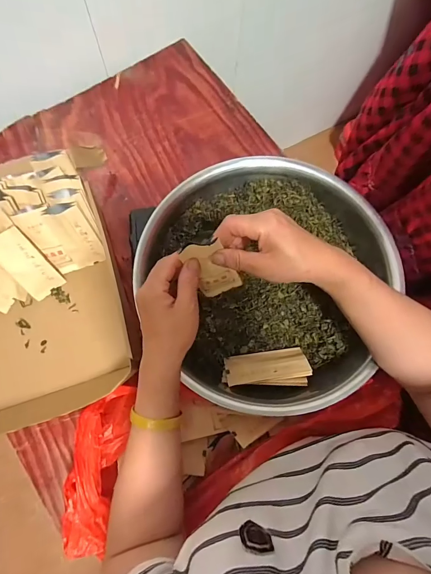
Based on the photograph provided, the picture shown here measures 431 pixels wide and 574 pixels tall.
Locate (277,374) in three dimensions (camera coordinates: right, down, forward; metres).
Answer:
(0.082, 0.118, 0.416)

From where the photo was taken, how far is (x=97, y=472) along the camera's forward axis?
0.36m

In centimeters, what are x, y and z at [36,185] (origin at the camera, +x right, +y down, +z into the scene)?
(-24.4, -13.6, 43.2)

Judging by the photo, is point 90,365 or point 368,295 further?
point 90,365

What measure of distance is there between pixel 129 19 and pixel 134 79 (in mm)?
157

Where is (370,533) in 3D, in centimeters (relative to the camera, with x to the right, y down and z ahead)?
(11.9, 19.0, 23.6)

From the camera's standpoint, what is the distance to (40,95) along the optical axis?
0.63 m

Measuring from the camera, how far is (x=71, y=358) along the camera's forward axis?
47.1cm

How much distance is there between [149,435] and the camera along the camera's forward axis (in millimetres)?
331

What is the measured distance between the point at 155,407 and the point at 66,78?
0.67 metres

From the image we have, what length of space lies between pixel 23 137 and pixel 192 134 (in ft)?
0.95

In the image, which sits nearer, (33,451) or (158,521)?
(158,521)

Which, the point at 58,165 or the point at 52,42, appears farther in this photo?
the point at 52,42

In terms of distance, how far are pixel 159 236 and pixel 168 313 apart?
0.458ft

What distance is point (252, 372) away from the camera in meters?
0.42

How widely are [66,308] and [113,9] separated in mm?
583

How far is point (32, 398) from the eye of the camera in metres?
0.46

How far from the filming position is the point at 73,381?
47.1cm

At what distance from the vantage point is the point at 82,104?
579mm

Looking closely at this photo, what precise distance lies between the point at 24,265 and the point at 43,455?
26.8 centimetres

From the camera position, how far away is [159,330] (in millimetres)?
318

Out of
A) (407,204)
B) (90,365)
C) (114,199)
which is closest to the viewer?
(407,204)

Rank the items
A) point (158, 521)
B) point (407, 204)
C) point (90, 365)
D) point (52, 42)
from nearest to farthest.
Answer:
point (158, 521) < point (407, 204) < point (90, 365) < point (52, 42)
